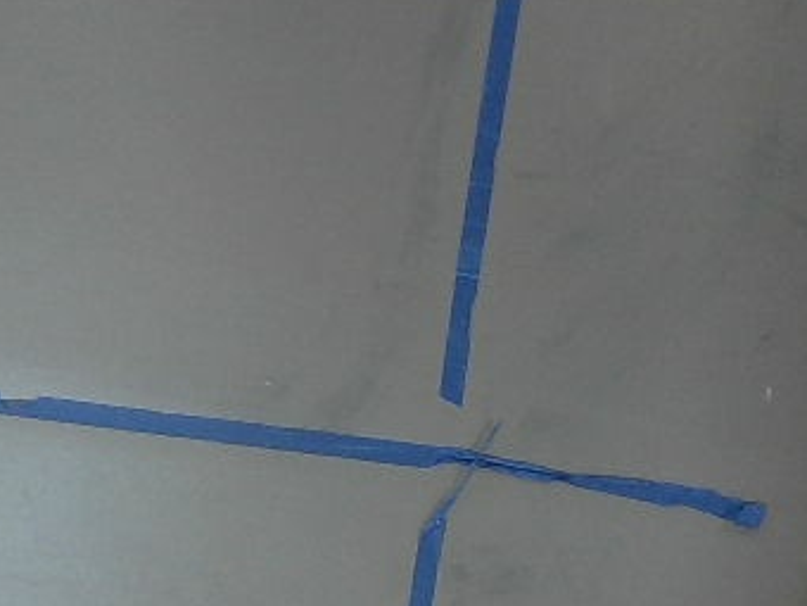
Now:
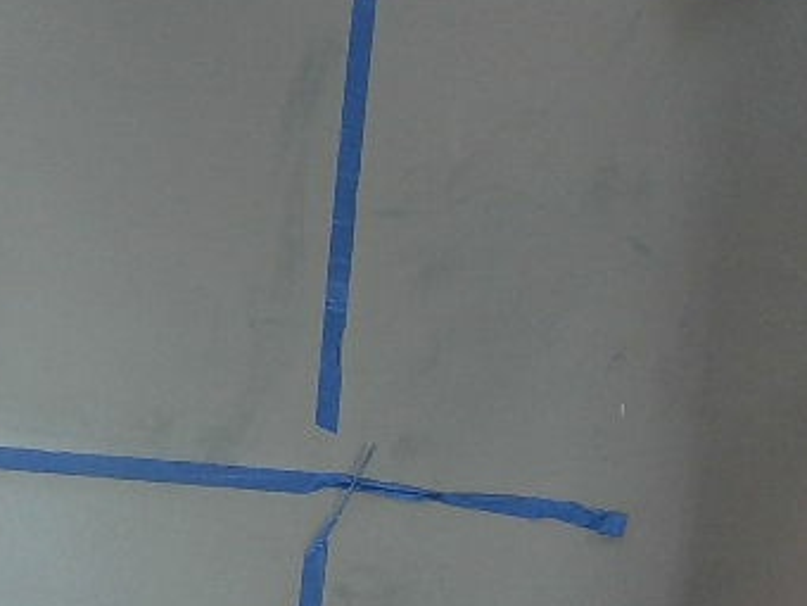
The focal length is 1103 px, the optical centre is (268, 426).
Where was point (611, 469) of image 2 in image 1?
[752, 457]
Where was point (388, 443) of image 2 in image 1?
[515, 418]
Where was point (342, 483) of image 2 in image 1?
[465, 459]
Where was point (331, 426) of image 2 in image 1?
[456, 398]
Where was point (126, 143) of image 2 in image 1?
[255, 93]
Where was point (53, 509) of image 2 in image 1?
[163, 472]
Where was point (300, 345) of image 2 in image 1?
[427, 313]
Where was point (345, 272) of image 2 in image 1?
[479, 236]
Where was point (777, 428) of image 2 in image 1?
out of view
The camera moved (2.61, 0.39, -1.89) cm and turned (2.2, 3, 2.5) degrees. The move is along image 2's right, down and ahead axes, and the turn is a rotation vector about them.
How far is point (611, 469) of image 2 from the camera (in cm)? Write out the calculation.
Match in image 1: (752, 457)
Lens distortion: small
With the camera's turn undone = (752, 457) rotated by (-2.2, -3, -2.5) degrees = (687, 479)
Shift in x = 687 - 611 = 76 px
Pixels from centre = 687 - 268 = 419 px
Depth = (focal length * move right - pixels from centre * move ahead) / shift = (1103 * 2.61 - 419 * (-1.89)) / 76 = (2878.83 - (-791.91)) / 76 = 3670.74 / 76 = 48.3 cm
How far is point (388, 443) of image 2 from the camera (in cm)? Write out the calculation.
Match in image 1: (515, 418)
Lens distortion: small
With the camera's turn undone = (515, 418) rotated by (-2.2, -3, -2.5) degrees = (455, 451)
Shift in x = 455 - 388 = 67 px
Pixels from centre = 455 - 268 = 187 px
Depth = (focal length * move right - pixels from centre * move ahead) / shift = (1103 * 2.61 - 187 * (-1.89)) / 67 = (2878.83 - (-353.43)) / 67 = 3232.26 / 67 = 48.2 cm
